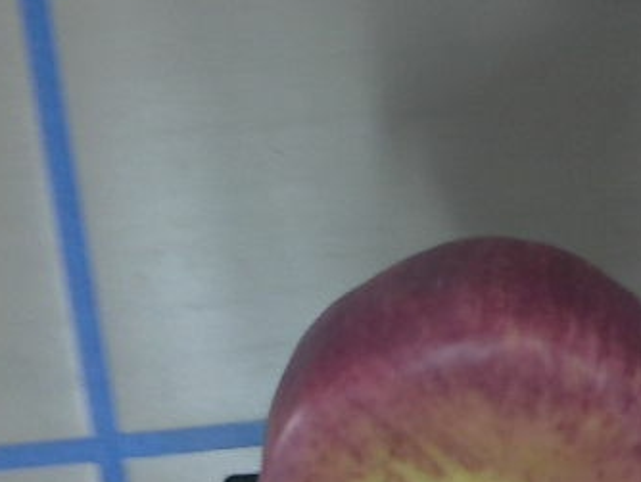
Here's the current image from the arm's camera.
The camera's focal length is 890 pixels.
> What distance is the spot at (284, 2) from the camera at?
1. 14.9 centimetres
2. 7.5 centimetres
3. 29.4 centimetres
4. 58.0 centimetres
3
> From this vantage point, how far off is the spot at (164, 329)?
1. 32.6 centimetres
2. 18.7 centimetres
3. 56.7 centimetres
1
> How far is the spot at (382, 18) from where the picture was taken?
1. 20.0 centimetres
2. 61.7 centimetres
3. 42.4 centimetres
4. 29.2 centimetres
4
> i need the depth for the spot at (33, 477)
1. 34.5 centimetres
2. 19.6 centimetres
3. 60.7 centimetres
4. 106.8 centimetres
1
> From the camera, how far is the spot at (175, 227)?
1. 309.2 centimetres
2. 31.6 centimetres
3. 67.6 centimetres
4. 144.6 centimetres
2
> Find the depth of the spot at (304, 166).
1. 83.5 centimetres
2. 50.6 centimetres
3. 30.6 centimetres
3
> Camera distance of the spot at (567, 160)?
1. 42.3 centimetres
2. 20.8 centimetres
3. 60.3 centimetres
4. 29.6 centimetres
4
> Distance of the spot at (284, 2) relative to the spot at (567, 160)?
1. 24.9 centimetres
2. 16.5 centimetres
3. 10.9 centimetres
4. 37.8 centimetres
3
